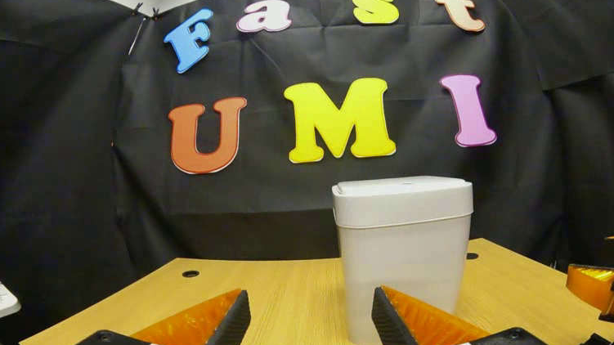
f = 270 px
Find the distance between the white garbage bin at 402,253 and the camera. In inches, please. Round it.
11

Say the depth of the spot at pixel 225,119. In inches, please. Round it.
32

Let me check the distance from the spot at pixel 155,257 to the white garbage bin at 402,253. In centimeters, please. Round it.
86

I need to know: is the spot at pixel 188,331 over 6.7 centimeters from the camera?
yes

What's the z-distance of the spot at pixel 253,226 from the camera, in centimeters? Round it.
79

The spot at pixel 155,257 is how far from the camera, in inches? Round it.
31

